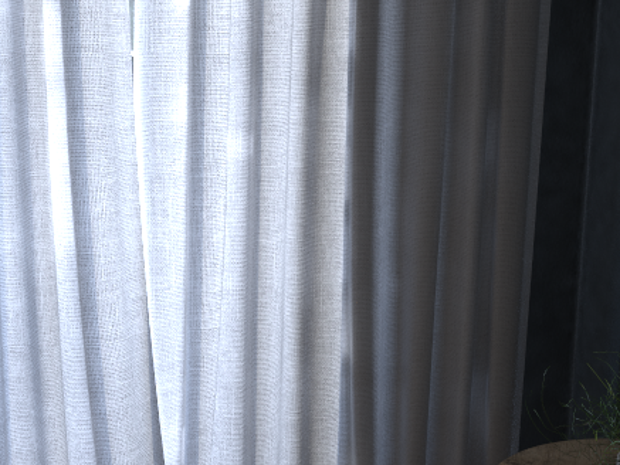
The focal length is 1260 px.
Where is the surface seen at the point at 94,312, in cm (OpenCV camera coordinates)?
(-42, 15, 247)

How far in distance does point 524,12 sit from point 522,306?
69cm

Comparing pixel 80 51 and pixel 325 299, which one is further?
pixel 325 299

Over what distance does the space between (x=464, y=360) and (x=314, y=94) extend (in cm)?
70

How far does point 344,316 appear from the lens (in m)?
2.75

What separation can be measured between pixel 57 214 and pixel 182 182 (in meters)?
0.26

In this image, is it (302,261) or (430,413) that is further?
(430,413)

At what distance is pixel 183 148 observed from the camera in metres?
2.53

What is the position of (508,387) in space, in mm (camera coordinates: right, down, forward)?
(458, 357, 2897)

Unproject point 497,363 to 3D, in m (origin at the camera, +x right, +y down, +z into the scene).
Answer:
(0.43, 0.30, 2.87)

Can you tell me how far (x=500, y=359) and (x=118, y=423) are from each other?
0.89 meters

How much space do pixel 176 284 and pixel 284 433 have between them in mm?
431

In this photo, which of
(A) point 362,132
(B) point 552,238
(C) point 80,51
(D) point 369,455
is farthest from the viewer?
(B) point 552,238

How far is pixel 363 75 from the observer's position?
2596 millimetres

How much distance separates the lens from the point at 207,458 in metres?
2.66

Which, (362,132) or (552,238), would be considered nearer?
(362,132)

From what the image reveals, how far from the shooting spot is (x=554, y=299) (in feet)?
10.3

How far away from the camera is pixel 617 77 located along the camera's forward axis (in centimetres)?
296

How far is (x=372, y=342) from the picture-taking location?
2.74 m

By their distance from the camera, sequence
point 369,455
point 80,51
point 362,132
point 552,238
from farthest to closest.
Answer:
point 552,238, point 369,455, point 362,132, point 80,51

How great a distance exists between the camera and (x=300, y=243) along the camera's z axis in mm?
2676

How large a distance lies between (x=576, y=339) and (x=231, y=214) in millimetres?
1071

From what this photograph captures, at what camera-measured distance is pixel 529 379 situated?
318 cm
